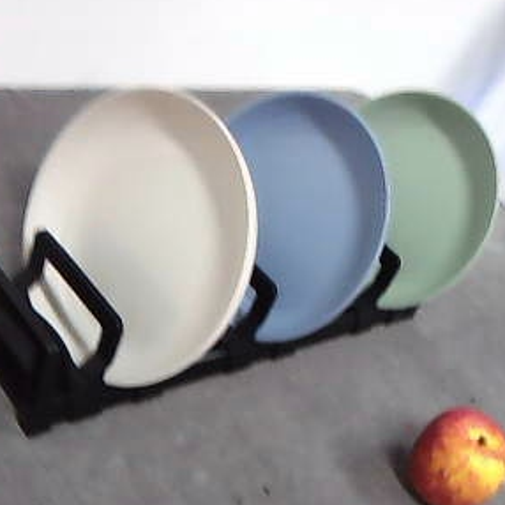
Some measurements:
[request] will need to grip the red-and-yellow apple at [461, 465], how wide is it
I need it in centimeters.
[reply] That'd be about 8.0 centimeters.
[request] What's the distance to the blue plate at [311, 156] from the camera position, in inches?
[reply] 25.3 inches or so.
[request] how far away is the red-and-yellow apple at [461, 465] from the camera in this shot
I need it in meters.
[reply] It's roughly 0.568 meters from the lens.
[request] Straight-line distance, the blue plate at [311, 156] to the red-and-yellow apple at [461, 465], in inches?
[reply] Approximately 10.7 inches.
